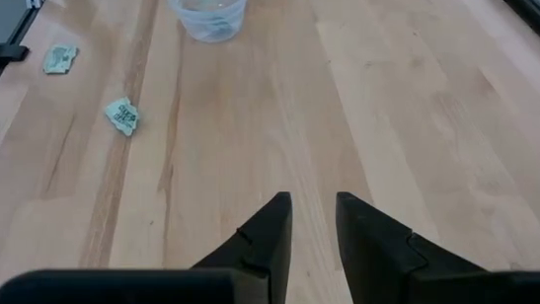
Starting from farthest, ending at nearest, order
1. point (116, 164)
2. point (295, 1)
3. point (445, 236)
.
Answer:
1. point (295, 1)
2. point (116, 164)
3. point (445, 236)

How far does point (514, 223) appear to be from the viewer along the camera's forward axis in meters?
0.27

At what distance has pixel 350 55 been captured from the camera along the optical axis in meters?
0.41

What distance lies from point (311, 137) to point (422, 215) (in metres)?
0.13

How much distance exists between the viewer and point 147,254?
27.2cm

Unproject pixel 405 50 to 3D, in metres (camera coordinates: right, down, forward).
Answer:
(0.179, -0.134, 0.413)

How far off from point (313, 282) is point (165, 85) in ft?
0.93

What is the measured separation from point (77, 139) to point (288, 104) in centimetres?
23.3

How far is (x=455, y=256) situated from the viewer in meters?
0.06

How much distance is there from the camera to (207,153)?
33.0 centimetres

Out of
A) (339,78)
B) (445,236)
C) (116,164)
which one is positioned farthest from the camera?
(339,78)

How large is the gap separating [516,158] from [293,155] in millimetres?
225

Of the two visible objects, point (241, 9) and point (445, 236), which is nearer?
point (445, 236)

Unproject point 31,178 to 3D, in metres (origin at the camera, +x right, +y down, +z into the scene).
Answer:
(-0.236, 0.026, 0.322)

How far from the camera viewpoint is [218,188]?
306 millimetres

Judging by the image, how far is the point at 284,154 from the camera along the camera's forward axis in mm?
325

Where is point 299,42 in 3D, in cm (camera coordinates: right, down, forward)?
(4.1, -14.8, 43.1)

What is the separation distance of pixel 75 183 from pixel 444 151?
1.213ft

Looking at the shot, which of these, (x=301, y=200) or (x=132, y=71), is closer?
(x=301, y=200)

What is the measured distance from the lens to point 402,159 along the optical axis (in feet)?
1.03

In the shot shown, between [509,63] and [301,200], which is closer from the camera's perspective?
[301,200]

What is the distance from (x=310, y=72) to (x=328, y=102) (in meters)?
0.05

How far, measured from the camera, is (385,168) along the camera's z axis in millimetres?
310
